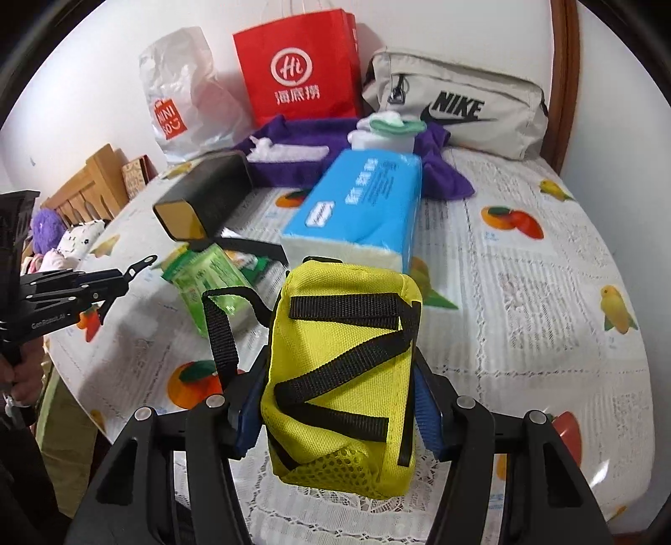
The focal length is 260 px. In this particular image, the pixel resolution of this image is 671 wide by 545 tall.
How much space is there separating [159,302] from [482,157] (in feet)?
1.69

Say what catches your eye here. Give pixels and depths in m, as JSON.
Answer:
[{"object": "yellow pouch", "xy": [344, 369], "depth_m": 0.095}]

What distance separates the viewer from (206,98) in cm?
37.3

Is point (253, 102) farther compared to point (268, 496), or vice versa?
point (253, 102)

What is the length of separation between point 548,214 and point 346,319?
1.073 ft

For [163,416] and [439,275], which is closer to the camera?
[163,416]

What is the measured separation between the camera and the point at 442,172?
0.26m

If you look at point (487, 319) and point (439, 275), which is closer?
point (487, 319)

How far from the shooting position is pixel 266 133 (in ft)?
1.46

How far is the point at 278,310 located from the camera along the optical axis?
11.5cm

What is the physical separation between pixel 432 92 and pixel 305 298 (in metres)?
0.44

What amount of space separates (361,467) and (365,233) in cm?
13.4

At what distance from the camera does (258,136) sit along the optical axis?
43.1cm

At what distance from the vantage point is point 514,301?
18.1 cm

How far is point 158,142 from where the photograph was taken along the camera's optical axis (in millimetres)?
449

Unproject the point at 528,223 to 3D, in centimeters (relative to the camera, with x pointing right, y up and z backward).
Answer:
(22.2, 7.4, -24.2)

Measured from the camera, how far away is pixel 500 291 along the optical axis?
190 mm

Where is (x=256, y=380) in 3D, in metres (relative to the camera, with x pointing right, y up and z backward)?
(-0.032, -0.036, -0.089)
